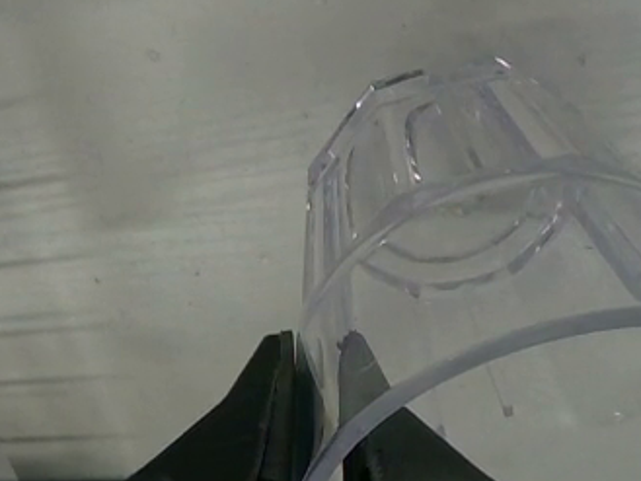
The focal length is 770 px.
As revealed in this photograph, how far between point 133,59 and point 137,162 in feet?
0.103

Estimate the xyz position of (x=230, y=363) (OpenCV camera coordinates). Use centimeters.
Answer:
(-3.0, 4.1, 25.6)

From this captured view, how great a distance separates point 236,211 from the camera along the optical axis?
0.226m

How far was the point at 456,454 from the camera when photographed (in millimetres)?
76

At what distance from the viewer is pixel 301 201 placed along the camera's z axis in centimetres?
22.0

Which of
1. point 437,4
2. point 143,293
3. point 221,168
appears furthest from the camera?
point 143,293

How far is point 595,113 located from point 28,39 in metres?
0.154

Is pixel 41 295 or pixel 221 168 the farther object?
pixel 41 295

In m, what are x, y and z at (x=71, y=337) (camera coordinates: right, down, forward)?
(-0.086, 0.033, 0.264)

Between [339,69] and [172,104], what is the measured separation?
4.9 cm

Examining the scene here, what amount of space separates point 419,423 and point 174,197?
5.92 inches

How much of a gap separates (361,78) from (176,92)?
52 millimetres

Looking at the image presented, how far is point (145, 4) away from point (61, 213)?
0.075 metres

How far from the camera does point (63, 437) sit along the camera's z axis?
11.36 inches

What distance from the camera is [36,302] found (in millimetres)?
259

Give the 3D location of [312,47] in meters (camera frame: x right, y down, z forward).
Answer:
(-0.002, -0.050, 0.196)

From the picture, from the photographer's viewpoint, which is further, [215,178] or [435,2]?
[215,178]

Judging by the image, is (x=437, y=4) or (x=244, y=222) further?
(x=244, y=222)

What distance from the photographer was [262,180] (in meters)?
0.219

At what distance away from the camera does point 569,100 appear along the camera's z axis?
0.623ft

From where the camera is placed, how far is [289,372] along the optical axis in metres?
0.115

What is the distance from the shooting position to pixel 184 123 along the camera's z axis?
21.5 centimetres

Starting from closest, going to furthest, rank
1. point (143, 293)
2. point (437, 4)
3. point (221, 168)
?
point (437, 4), point (221, 168), point (143, 293)
